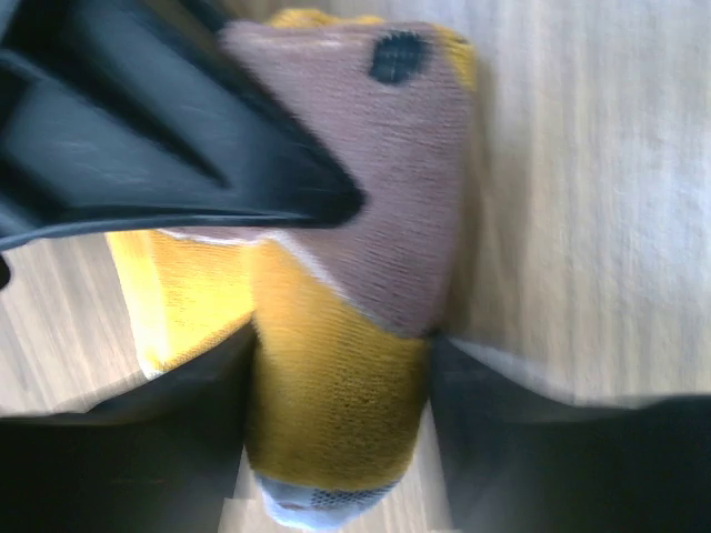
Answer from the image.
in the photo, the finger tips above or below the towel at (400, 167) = below
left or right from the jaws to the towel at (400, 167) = right
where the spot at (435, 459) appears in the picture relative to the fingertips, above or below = below
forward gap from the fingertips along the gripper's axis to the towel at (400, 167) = 9mm
